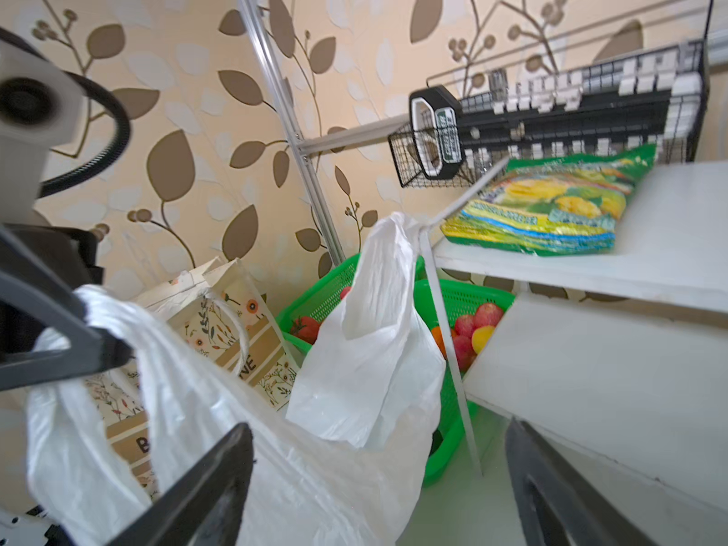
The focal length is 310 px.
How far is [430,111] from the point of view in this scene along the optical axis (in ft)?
1.452

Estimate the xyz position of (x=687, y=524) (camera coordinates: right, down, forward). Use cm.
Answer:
(35.0, 25.5, 31.8)

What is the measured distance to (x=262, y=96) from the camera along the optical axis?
84.1cm

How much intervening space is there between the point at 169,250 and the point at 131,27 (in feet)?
1.405

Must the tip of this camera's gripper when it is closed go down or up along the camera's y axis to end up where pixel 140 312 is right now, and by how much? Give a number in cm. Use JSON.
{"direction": "up", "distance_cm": 3.4}

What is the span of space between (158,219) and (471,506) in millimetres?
782

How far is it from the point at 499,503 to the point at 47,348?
0.472 metres

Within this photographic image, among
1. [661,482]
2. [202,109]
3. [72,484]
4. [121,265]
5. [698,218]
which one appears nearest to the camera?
[72,484]

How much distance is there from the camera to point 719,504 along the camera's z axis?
8.17 inches

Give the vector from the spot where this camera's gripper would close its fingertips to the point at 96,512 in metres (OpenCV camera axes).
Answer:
(-0.113, 0.043, 0.038)

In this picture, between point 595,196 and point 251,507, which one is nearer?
point 251,507

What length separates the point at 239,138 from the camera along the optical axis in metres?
0.810

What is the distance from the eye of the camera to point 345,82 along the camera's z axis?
0.708 meters

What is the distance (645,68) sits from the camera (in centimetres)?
27.6

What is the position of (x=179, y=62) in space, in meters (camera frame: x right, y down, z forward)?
(-0.413, -0.444, 0.699)

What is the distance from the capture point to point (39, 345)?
143 mm

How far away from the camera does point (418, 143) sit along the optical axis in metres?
0.479

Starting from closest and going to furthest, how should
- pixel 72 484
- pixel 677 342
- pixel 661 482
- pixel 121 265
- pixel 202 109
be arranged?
pixel 72 484
pixel 661 482
pixel 677 342
pixel 121 265
pixel 202 109

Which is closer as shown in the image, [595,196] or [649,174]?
[595,196]

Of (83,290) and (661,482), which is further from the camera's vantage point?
(661,482)

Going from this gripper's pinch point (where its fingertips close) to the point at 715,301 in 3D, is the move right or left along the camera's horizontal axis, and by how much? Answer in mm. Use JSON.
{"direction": "right", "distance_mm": 180}

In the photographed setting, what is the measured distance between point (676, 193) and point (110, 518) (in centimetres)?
39.8

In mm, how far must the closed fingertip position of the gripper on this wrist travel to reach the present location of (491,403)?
283

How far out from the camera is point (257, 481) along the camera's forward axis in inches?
5.32

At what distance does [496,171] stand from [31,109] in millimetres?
365

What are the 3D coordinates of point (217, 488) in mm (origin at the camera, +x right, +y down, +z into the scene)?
(-36, 49, 78)

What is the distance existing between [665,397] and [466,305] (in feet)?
1.241
